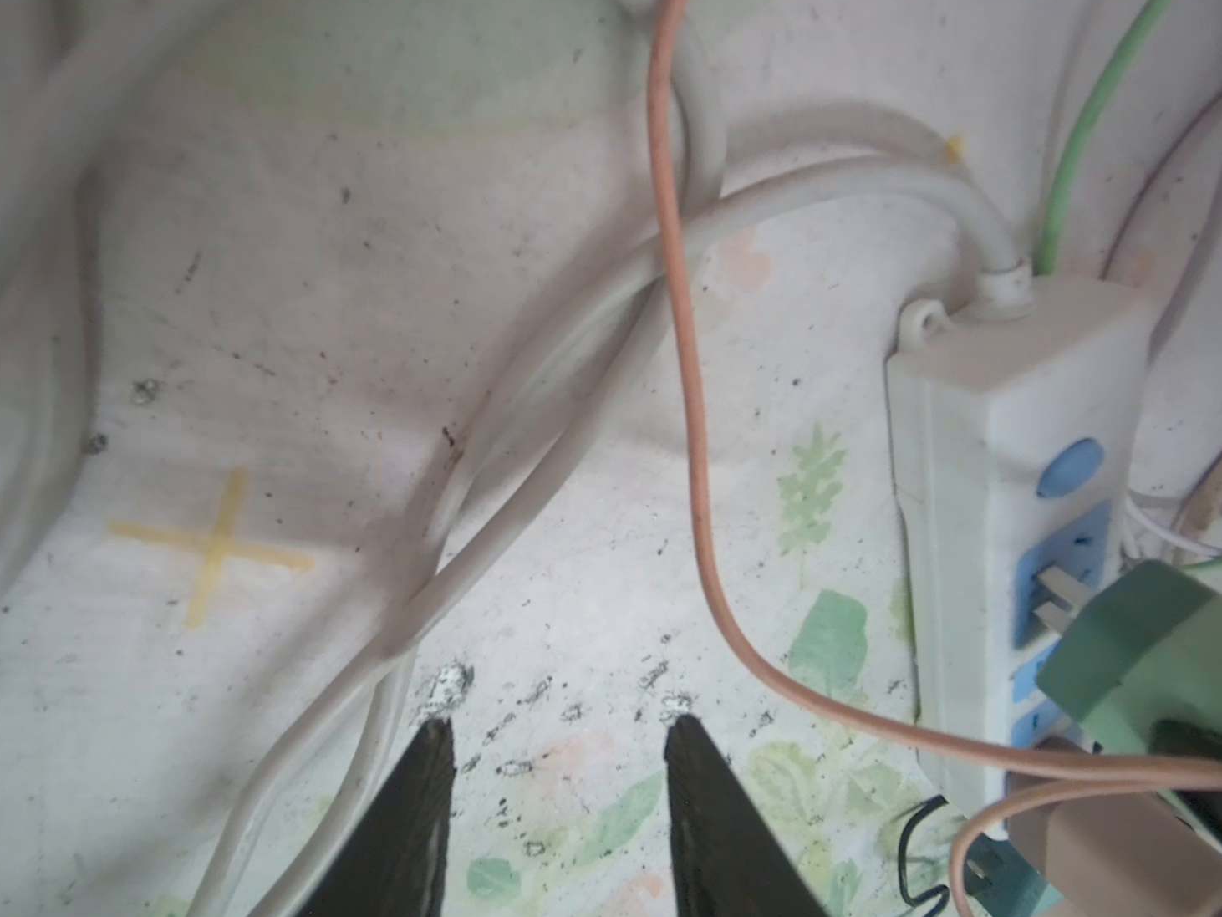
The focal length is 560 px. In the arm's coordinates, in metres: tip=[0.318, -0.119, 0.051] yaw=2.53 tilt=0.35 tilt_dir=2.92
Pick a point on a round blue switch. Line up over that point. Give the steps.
Round blue switch: pixel (1076, 466)
Where the gripper would land: (500, 608)
Offset right in the picture ≈ 0.139 m
Offset up in the picture ≈ 0.027 m
Picture right, in the arm's axes = (cos(yaw), sin(yaw)) = (cos(2.53), sin(2.53)) = (-0.819, 0.574)
Picture up, in the arm's axes = (-sin(yaw), cos(yaw)) = (-0.574, -0.819)
Move = offset right × picture right + offset up × picture up = 0.139 × (-0.819, 0.574) + 0.027 × (-0.574, -0.819) = (-0.129, 0.058) m
Goal = tip + move = (0.318, -0.119) + (-0.129, 0.058) = (0.189, -0.061) m
Distance to move = √((-0.129)² + 0.058²) = 0.141 m
Lined up before the move (within 0.02 m)? 0.141 ≥ 0.02, so no
